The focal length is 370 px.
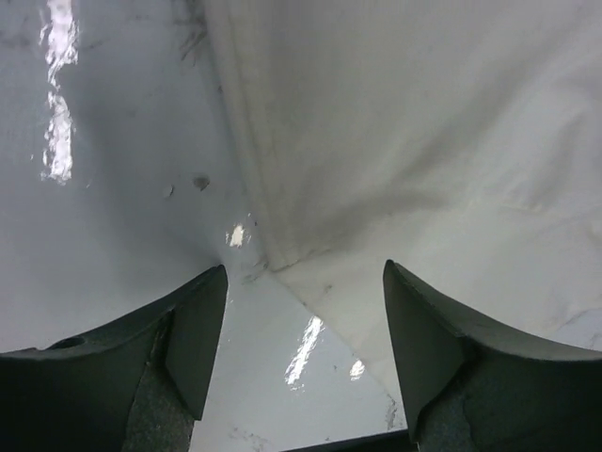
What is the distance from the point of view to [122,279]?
13.7cm

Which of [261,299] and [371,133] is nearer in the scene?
[371,133]

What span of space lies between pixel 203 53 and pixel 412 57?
0.07 meters

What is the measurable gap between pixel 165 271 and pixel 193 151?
0.05 meters

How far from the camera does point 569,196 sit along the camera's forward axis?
202 millimetres

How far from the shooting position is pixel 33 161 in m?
0.11

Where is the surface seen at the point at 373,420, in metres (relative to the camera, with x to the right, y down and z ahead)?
(0.048, 0.138, 0.262)

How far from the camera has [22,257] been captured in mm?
120

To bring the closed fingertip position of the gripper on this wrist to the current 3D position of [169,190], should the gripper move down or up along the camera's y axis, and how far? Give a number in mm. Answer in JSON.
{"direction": "up", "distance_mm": 31}

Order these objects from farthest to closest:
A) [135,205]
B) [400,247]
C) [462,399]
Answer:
[400,247] > [135,205] > [462,399]

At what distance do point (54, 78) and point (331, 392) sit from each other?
0.676 feet

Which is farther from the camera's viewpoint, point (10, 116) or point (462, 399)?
point (10, 116)

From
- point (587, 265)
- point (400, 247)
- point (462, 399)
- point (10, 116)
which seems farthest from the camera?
point (587, 265)

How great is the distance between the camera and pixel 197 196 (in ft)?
0.43

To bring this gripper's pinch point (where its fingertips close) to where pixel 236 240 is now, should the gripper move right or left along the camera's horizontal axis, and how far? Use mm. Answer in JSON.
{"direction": "left", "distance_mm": 26}

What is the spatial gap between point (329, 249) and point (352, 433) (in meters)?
0.17

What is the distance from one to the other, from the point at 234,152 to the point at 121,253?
0.06 m

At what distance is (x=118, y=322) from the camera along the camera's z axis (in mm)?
90

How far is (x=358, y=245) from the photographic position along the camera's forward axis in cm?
16.8

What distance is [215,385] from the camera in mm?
186

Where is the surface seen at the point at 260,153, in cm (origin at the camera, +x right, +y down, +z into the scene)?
(-1.6, -2.6, 12.9)

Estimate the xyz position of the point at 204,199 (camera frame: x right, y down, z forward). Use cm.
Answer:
(-3.6, -1.0, 13.1)

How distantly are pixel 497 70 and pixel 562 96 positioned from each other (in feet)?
0.14

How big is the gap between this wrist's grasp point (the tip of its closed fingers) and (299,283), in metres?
0.02

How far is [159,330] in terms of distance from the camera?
0.09m

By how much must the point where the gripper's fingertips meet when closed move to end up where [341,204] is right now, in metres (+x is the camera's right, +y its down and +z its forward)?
(0.016, -0.028, 0.004)
